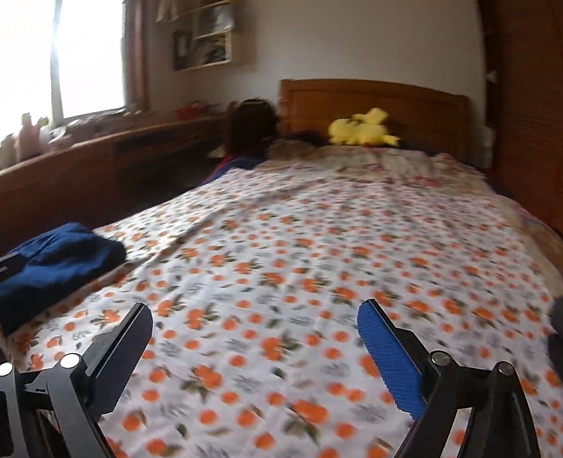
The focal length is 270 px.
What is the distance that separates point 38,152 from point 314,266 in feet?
4.689

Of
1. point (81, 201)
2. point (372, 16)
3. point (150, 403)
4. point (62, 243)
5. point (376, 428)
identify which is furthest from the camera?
point (372, 16)

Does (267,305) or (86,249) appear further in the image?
(86,249)

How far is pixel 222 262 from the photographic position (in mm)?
545

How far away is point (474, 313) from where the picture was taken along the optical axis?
1.226 ft

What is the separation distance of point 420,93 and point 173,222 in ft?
6.048

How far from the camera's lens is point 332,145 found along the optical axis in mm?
1681

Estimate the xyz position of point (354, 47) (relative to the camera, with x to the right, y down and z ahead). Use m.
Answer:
(0.588, -1.365, 1.630)

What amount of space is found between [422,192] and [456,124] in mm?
1062

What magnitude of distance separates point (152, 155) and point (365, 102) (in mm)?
1484

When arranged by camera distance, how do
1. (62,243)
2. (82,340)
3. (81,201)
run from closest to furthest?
(82,340) → (62,243) → (81,201)

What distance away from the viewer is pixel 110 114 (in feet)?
4.653

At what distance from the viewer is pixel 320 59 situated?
1754mm

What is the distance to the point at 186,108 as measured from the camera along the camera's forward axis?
76.53 inches

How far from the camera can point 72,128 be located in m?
1.150

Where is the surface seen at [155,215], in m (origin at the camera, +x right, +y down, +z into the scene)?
(-0.399, -0.044, 0.785)

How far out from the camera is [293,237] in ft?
2.153

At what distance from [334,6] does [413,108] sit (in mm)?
1013

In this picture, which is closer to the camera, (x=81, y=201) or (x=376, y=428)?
(x=376, y=428)

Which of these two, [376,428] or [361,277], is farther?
[361,277]

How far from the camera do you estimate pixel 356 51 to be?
1642 mm

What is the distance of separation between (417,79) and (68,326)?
2.254 m

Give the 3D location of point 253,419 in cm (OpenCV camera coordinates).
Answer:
(-2.5, 20.8, 23.7)
